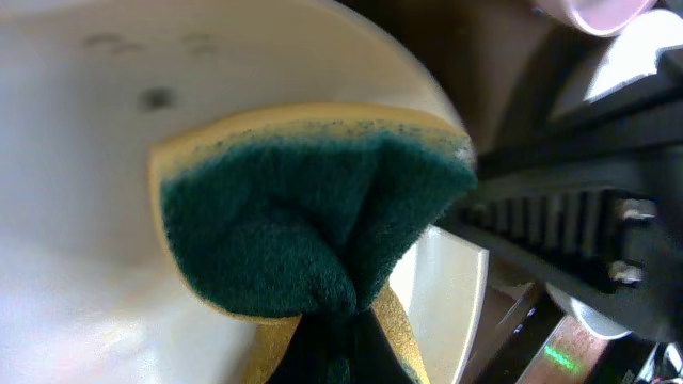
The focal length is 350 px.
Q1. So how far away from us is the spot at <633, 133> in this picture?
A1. Around 0.089 meters.

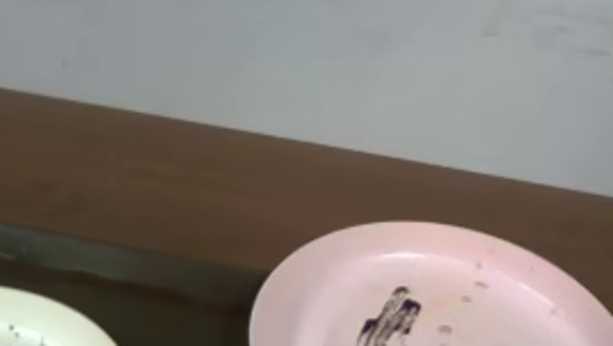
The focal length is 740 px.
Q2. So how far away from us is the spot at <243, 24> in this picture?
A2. Around 0.616 meters.

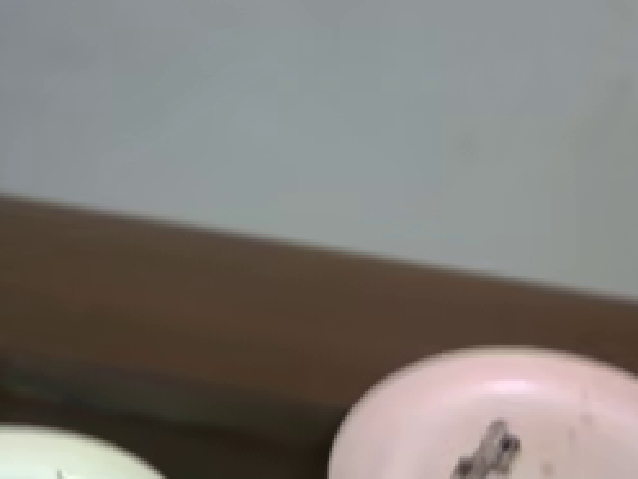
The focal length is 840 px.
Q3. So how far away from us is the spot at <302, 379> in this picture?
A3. Around 0.483 meters.

